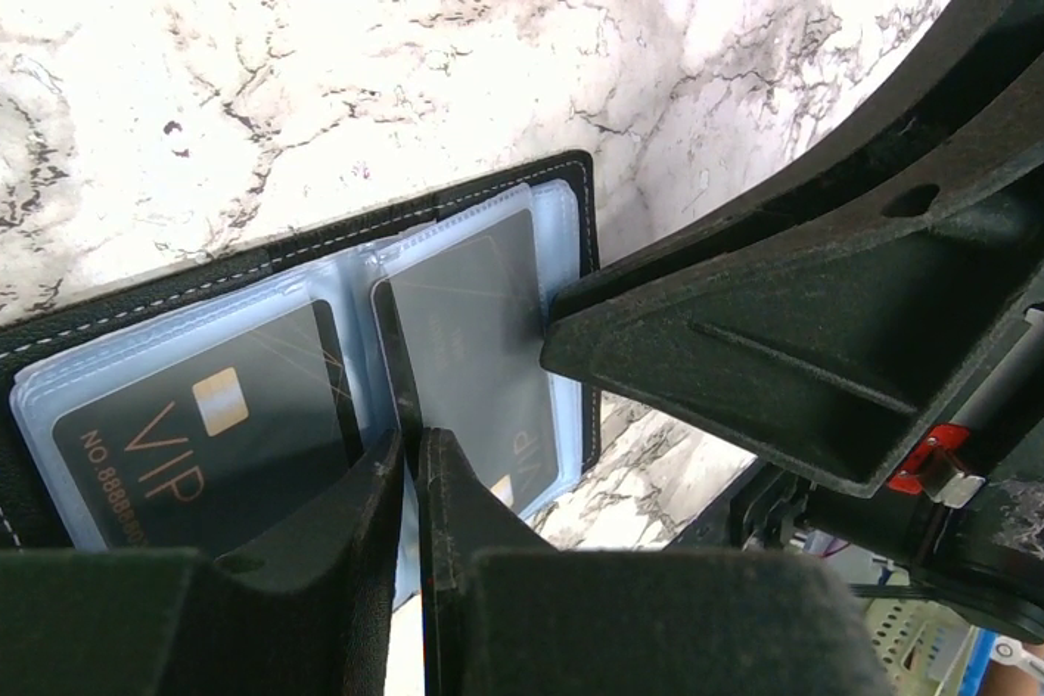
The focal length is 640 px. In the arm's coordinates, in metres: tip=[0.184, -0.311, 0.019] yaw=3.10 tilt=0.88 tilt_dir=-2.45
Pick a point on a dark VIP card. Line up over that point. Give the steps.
Dark VIP card: at (205, 449)
Spot straight below the gripper: (385, 427)
Gap right in the image: about -0.048 m
Gap up in the image: about 0.013 m (as if seen from straight overhead; perspective puts the point's pixel below the landing spot)
Image right, in the arm's axes = (cos(yaw), sin(yaw)) = (cos(3.10), sin(3.10)) = (-0.999, 0.042)
Image up, in the arm's axes = (-sin(yaw), cos(yaw)) = (-0.042, -0.999)
Move = gap right * image right + gap up * image up = -0.048 * (-0.999, 0.042) + 0.013 * (-0.042, -0.999) = (0.047, -0.015) m
Target = tip + move = (0.184, -0.311) + (0.047, -0.015) = (0.231, -0.326) m
Distance to move = sqrt(0.047^2 + (-0.015)^2) = 0.049 m
Lined up to begin with (within 0.02 m)? 0.049 >= 0.02, so no
